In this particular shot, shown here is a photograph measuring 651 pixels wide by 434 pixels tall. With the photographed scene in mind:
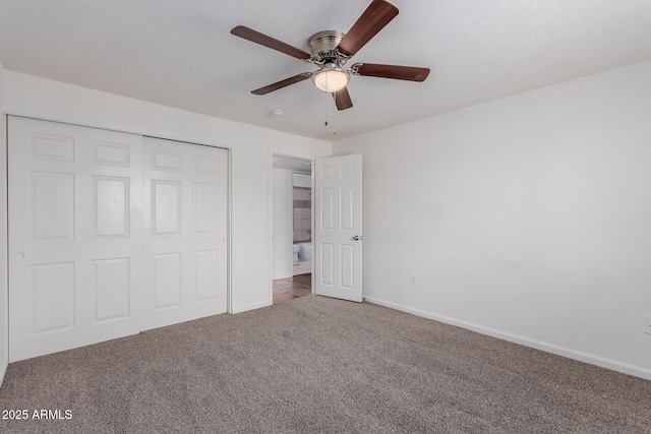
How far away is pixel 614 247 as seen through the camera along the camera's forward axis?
2.35m

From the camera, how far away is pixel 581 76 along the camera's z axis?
247 centimetres

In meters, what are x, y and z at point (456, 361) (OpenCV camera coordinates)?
(1.08, 1.19, 2.48)

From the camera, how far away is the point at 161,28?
182 centimetres

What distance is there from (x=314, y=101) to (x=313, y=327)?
2338 millimetres

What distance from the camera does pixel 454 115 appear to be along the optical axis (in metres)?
3.28

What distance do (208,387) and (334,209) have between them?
8.98 ft

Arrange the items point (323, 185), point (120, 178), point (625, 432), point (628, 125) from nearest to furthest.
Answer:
point (625, 432), point (628, 125), point (120, 178), point (323, 185)

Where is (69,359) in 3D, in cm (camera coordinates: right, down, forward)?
(-210, 117, 246)

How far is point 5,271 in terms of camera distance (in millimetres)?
2355

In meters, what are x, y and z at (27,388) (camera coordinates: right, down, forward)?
(-2.03, 1.17, 2.04)

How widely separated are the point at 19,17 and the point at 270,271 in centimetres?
312

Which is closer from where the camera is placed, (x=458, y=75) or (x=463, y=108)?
(x=458, y=75)

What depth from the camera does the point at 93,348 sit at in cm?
268

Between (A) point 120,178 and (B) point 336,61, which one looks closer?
(B) point 336,61

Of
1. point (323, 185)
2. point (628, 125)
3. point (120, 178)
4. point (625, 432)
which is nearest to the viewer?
point (625, 432)

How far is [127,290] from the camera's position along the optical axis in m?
2.96

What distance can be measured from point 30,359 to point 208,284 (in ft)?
5.07

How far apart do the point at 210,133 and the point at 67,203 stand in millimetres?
1509

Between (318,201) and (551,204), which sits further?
(318,201)

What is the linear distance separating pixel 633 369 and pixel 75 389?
159 inches

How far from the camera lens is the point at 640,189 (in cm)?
225

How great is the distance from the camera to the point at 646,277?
87.9 inches
